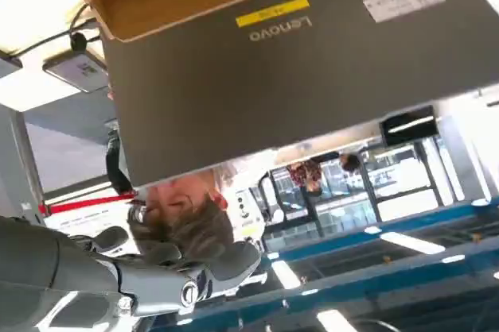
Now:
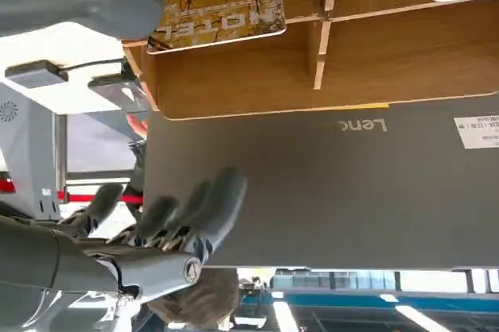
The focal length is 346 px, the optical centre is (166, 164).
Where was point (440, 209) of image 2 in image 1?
[367, 73]
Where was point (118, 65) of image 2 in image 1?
[67, 38]
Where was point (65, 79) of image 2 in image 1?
[19, 65]
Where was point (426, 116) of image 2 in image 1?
[341, 5]
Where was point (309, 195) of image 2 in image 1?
[261, 92]
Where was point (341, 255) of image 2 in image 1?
[298, 130]
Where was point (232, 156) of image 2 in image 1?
[189, 78]
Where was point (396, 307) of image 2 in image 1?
[381, 237]
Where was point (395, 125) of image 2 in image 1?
[318, 17]
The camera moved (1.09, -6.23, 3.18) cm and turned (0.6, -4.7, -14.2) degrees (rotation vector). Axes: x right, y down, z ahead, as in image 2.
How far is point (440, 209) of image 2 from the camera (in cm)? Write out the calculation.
Match in image 1: (367, 73)
Lens distortion: small
Corrected for the turn = (367, 73) rotated by (-0.6, 4.7, 14.2) degrees = (423, 130)
Disparity in y = 130 - 209 = -79 px
Pixels from centre = 130 - 164 = -34 px
Depth = (focal length · move down - pixels from centre · move ahead) / disparity = (346 · (-6.23) - (-34) · 3.18) / (-79) = (-2155.58 - (-108.12)) / (-79) = -2047.46 / (-79) = 25.9 cm
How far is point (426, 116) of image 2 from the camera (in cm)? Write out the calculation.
Match in image 1: (341, 5)
Lens distortion: small
Corrected for the turn = (341, 5) rotated by (-0.6, 4.7, 14.2) degrees = (413, 55)
Disparity in y = 55 - 116 = -61 px
Pixels from centre = 55 - 164 = -109 px
Depth = (focal length · move down - pixels from centre · move ahead) / disparity = (346 · (-6.23) - (-109) · 3.18) / (-61) = (-2155.58 - (-346.62)) / (-61) = -1808.96 / (-61) = 29.7 cm
